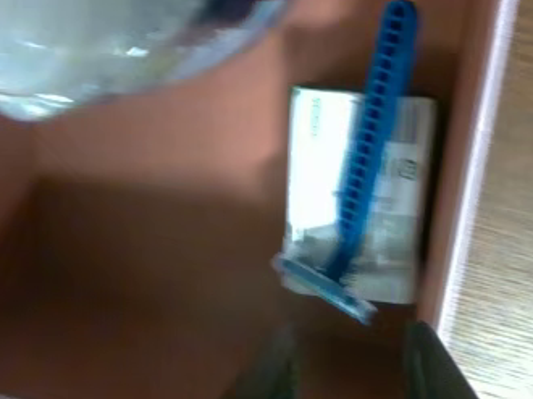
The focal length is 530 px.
<question>left or right of the gripper, the container seen at column 68, row 294?</question>
<answer>My answer: left.</answer>
<question>How far ahead, along the approach direction, is the container seen at column 68, row 294 from the gripper fingers?</question>
<answer>Roughly 13.8 centimetres ahead of the tips.</answer>
